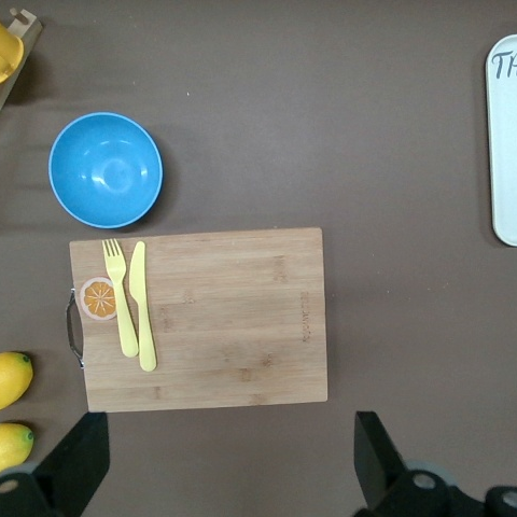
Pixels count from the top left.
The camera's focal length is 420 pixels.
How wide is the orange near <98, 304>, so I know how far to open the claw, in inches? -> 1.8 inches
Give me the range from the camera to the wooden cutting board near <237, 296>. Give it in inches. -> 21.6 inches
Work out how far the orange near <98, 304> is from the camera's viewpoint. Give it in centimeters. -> 54.8 centimeters
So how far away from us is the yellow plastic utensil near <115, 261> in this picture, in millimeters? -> 539 millimeters
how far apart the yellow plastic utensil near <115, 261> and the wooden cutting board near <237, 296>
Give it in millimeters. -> 164 millimeters
